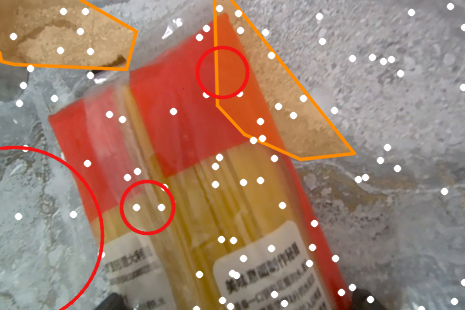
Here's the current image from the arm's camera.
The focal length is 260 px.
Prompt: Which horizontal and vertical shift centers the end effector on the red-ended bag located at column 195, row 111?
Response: left: 1.5 cm, then up: 6.3 cm

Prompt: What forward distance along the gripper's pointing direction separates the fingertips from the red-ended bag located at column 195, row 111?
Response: 2.1 cm

